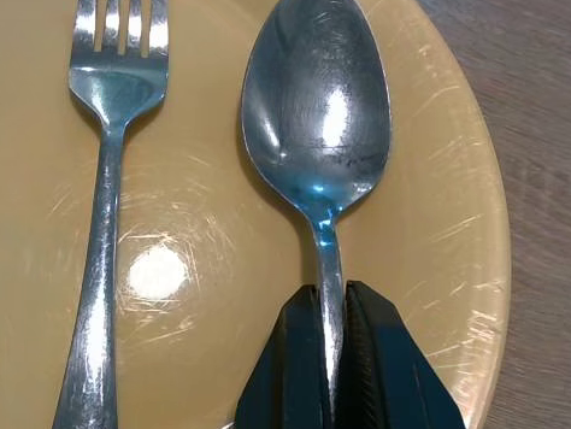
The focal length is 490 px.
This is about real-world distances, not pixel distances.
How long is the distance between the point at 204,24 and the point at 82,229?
0.223ft

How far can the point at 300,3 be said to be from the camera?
12.4 centimetres

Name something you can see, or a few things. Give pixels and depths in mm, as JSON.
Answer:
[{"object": "fork", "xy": [107, 194], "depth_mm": 107}]

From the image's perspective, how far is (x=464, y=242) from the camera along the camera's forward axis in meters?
0.114

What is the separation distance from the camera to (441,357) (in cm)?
10.2

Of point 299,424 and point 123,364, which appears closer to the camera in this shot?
point 299,424

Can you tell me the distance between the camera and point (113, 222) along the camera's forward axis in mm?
109

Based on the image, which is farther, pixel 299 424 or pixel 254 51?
pixel 254 51

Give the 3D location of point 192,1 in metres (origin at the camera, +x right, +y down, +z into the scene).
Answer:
(-0.027, -0.060, 0.141)

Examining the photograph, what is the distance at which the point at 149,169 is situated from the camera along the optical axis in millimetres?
115

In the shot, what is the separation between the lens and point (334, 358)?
0.090 meters

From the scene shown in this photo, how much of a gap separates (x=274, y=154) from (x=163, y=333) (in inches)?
1.94

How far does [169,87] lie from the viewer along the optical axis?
12.7 cm

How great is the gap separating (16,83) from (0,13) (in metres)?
0.026

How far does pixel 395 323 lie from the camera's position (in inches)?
3.53

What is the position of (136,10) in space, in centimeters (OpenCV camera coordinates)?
(-3.8, -5.2, 12.7)
